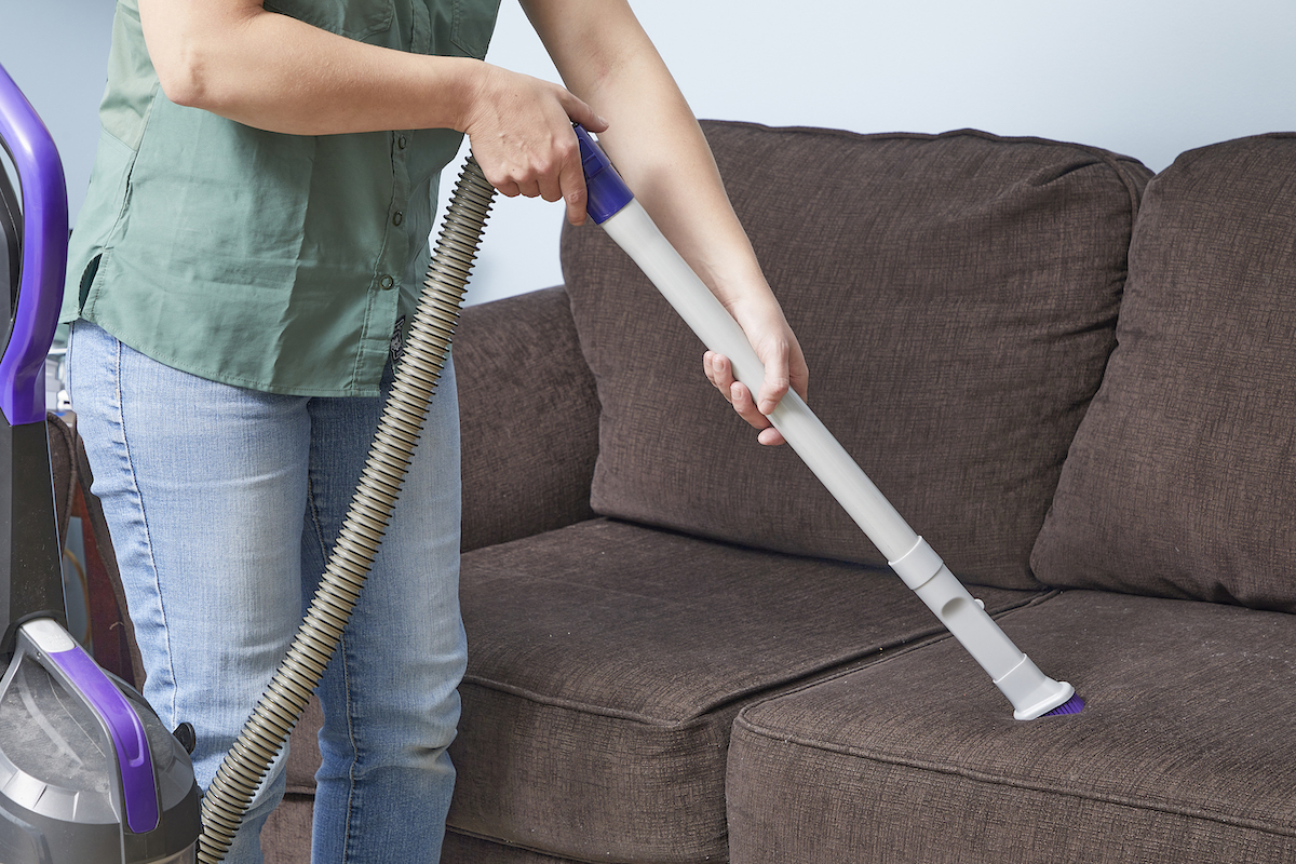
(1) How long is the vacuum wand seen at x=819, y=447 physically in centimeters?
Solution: 74 cm
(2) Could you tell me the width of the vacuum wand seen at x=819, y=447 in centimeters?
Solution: 3 cm
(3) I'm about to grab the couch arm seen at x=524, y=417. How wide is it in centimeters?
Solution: 20 cm
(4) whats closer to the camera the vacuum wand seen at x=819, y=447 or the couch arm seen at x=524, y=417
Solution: the vacuum wand
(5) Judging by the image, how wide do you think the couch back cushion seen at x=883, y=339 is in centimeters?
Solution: 74 cm
